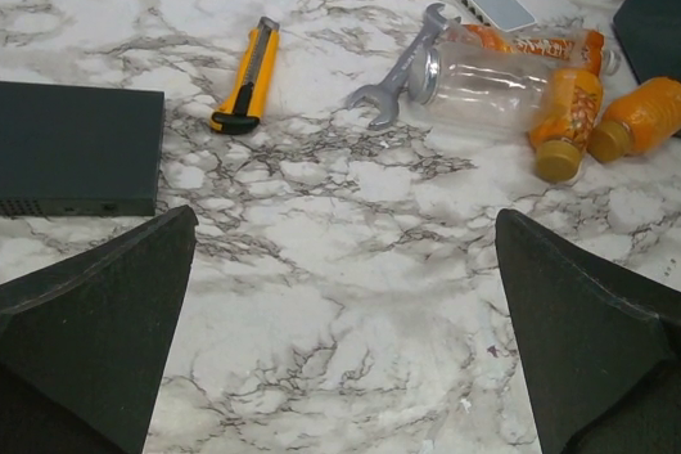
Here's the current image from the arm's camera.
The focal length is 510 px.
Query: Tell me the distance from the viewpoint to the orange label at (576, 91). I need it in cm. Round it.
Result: 49 centimetres from the camera.
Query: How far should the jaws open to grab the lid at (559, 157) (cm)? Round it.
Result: About 4 centimetres across.
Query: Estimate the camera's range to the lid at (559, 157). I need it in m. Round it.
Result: The camera is 0.46 metres from the lid at (559, 157).
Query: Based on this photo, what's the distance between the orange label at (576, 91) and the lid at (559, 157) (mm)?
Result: approx 73 millimetres
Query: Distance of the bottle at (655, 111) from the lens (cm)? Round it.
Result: That's 51 centimetres.
